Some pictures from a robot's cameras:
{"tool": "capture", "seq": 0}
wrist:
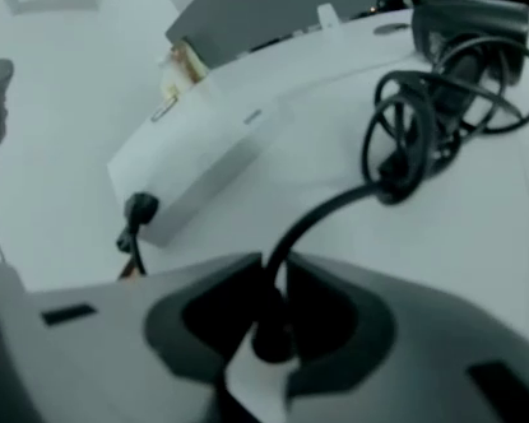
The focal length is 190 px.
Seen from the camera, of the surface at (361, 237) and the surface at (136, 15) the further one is the surface at (136, 15).
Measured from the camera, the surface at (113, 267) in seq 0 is 1410mm away.
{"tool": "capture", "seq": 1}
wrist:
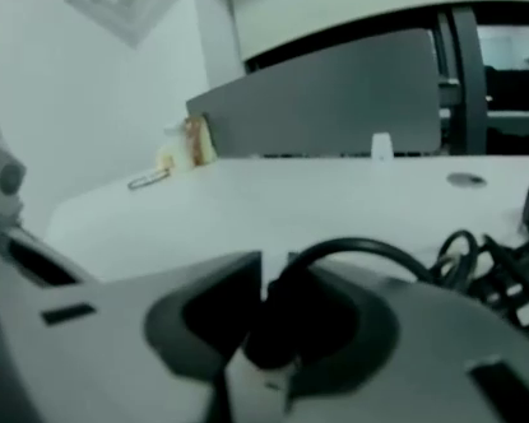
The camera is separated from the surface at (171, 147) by 588mm.
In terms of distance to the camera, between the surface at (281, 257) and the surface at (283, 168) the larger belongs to the surface at (283, 168).
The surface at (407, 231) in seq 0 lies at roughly 110mm from the camera.
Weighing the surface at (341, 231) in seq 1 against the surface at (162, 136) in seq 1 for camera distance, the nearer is the surface at (341, 231) in seq 1.
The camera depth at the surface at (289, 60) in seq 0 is 291mm.
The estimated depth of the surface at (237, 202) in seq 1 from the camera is 341mm.
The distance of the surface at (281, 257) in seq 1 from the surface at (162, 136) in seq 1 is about 1264mm.
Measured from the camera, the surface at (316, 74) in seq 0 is 220mm away.
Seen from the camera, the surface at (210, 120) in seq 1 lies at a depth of 624mm.
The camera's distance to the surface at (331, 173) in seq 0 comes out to 148mm.
